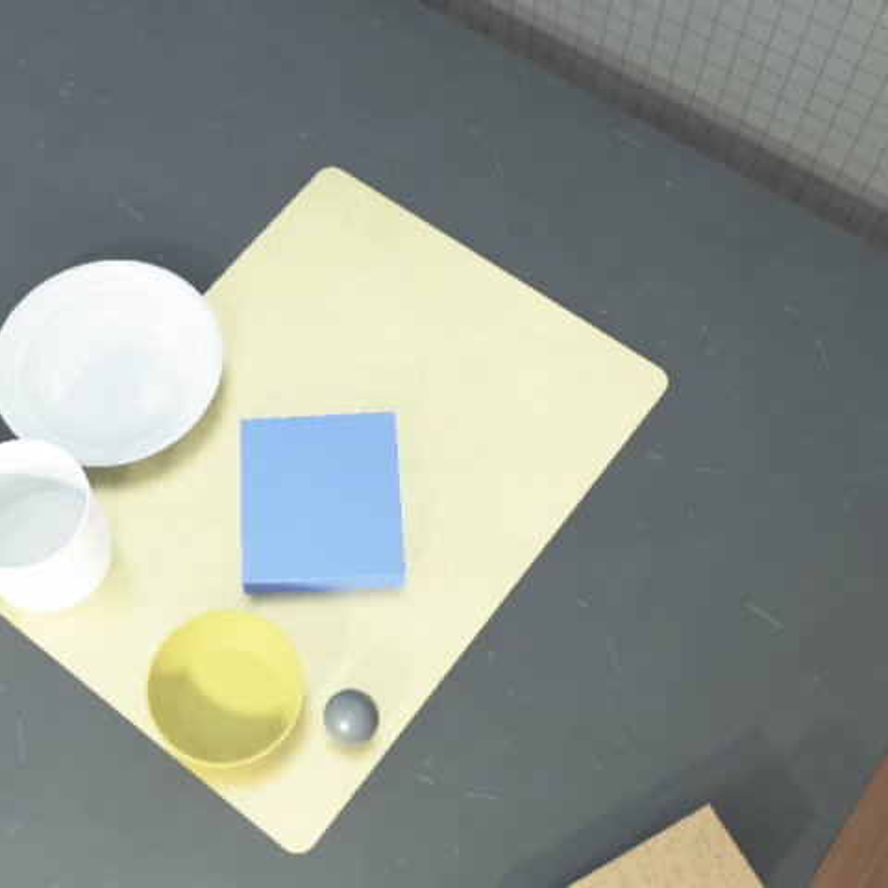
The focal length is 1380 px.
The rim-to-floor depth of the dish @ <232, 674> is 3.4 centimeters.
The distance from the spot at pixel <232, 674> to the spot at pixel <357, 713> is 10.4 centimeters.
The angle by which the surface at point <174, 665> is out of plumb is 31 degrees.
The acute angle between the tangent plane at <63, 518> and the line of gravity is 90 degrees.
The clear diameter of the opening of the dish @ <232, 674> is 10.7 centimeters.
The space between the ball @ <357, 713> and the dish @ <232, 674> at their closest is 1.7 centimeters.
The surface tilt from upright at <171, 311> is 59 degrees.
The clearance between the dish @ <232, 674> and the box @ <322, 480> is 2.8 centimeters.
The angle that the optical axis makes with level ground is 65 degrees.
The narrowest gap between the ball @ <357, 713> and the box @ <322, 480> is 8.1 centimeters.
